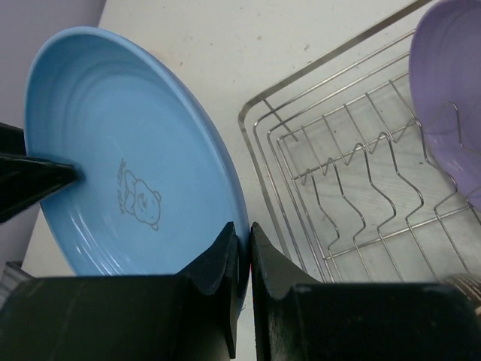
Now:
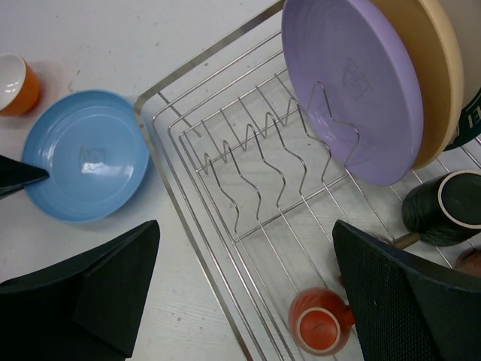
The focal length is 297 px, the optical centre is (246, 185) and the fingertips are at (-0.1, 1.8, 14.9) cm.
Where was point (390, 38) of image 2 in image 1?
out of view
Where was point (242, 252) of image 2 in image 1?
[332, 269]
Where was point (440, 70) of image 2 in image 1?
out of view
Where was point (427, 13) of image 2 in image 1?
out of view
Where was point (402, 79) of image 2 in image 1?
out of view
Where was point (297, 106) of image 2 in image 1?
[420, 127]
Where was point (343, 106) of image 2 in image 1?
[475, 130]
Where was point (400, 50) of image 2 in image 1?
out of view
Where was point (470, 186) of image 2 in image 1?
out of view
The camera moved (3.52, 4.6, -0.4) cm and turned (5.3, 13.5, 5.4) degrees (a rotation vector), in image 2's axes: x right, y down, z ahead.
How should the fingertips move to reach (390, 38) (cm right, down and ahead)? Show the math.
In image 1: out of view, so can't triangulate
Depth ~ 18.9 cm
Right of the camera ~ 9.3 cm
Down from the camera ~ -9.5 cm
Offset = (right, down, depth) - fingertips = (9.3, -9.5, 18.9) - (-0.1, 1.8, 14.9) = (9.4, -11.3, 4.0) cm
Would closing now pinch that exact spot? no
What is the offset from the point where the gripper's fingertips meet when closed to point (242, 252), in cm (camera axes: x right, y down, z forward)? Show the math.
In image 1: (332, 269)
Lens distortion: small
Without the rotation = (332, 269) rotated by (-5.3, -13.5, -5.4) degrees = (270, 290)
Shift in y = 290 - 252 = 38 px
Pixels from centre = 290 - 185 = 105 px
Depth = (focal length * move down - pixels from centre * move ahead) / shift = (297 * 4.6 - 105 * (-0.4)) / 38 = (1366.2 - (-42)) / 38 = 1408.2 / 38 = 37.1 cm
Right of the camera = (x - centre x) * depth / focal length = (242 - 246) * 37.1 / 297 = -0.5 cm
Down from the camera = (y - centre y) * depth / focal length = (252 - 185) * 37.1 / 297 = 8.4 cm
Offset = (right, down, depth) - fingertips = (-0.5, 8.4, 37.1) - (-0.1, 1.8, 14.9) = (-0.4, 6.6, 22.2) cm
Would closing now pinch that exact spot? no
